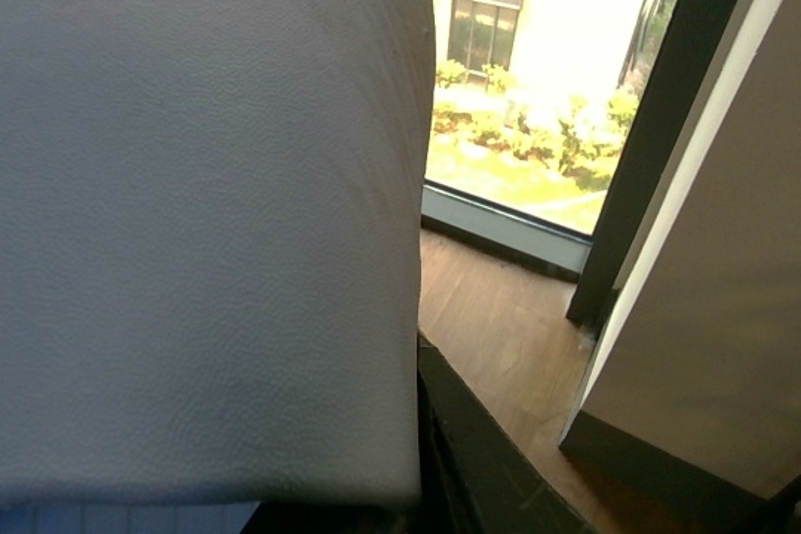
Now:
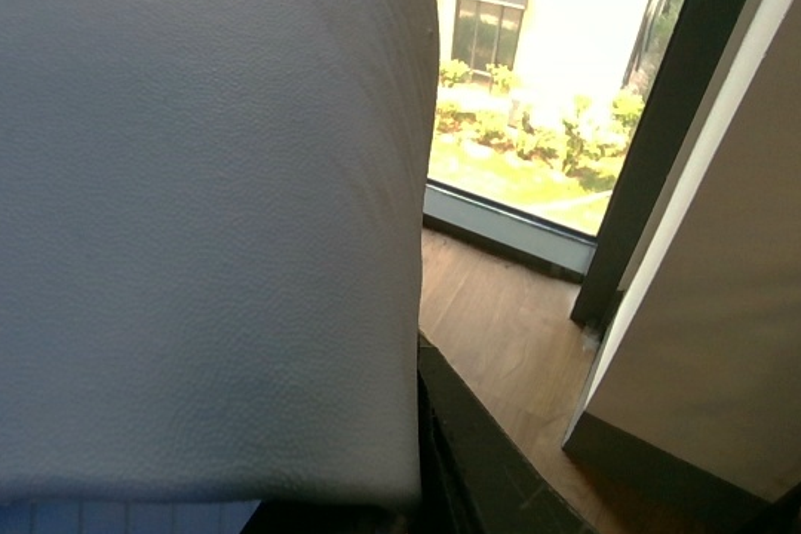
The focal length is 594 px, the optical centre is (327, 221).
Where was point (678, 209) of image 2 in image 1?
[672, 208]
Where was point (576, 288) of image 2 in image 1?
[572, 287]
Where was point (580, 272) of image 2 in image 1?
[576, 271]
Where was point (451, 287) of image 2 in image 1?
[447, 286]
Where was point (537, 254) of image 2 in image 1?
[533, 253]
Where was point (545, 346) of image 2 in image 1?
[541, 345]
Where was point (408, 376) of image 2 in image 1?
on the gripper
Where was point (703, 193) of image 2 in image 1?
[697, 191]
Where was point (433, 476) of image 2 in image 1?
on the gripper
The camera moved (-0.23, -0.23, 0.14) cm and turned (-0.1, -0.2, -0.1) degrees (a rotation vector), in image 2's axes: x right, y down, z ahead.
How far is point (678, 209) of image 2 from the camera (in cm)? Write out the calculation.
Match in image 1: (672, 208)
Lens distortion: small
Without the rotation = (672, 208) rotated by (0.1, 0.2, 0.1) degrees = (675, 208)
Shift in x = 675 - 678 = -3 px, too small to triangulate
Depth by eye ≈ 59.9 cm
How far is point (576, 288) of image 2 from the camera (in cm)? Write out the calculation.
Match in image 1: (572, 287)
Lens distortion: small
Without the rotation = (572, 287) rotated by (0.1, 0.2, 0.1) degrees = (574, 286)
Shift in x = 574 - 576 = -2 px, too small to triangulate
Depth by eye ≈ 103.6 cm
